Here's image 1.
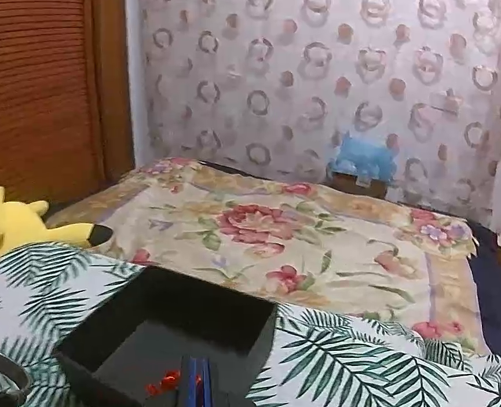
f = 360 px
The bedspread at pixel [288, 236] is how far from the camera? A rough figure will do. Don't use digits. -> one hundred nine centimetres
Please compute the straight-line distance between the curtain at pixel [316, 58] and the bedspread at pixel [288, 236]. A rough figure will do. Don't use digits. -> one hundred twenty-five centimetres
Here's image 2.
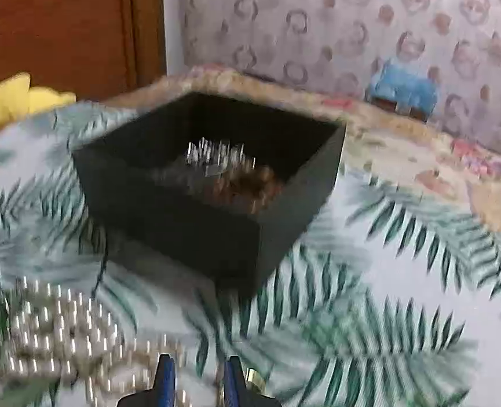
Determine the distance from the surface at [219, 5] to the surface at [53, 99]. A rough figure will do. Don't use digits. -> one hundred sixty-six centimetres
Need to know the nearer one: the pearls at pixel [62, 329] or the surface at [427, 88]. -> the pearls at pixel [62, 329]
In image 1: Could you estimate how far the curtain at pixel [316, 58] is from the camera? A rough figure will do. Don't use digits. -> one hundred eighty-eight centimetres
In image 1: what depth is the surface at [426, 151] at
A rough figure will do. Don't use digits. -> one hundred eighty-three centimetres
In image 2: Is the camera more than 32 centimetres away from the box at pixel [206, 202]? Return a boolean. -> false
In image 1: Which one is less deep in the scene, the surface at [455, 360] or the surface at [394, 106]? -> the surface at [455, 360]
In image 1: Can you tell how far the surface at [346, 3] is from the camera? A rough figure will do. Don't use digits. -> one hundred seventy-one centimetres
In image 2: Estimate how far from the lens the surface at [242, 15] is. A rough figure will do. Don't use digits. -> one hundred ninety-seven centimetres
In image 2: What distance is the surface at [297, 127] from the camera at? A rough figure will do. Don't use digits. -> twenty-five centimetres
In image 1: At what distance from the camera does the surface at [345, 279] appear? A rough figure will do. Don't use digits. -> eighty-nine centimetres
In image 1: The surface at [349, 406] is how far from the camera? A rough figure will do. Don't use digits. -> twenty-four centimetres
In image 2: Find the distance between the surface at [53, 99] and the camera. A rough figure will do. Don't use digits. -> sixty-eight centimetres
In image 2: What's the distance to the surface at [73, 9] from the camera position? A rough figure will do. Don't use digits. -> ninety-six centimetres
